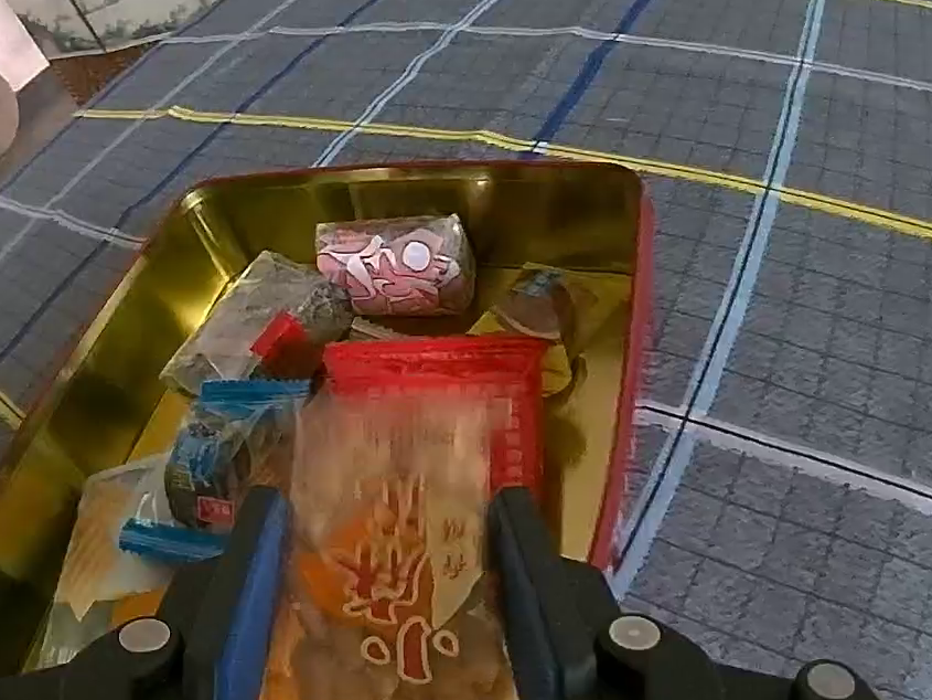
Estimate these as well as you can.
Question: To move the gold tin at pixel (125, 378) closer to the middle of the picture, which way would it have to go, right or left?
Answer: right

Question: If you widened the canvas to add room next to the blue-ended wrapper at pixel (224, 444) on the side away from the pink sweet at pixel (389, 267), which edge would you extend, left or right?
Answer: left

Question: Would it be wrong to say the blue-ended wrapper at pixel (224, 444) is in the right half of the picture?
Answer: yes

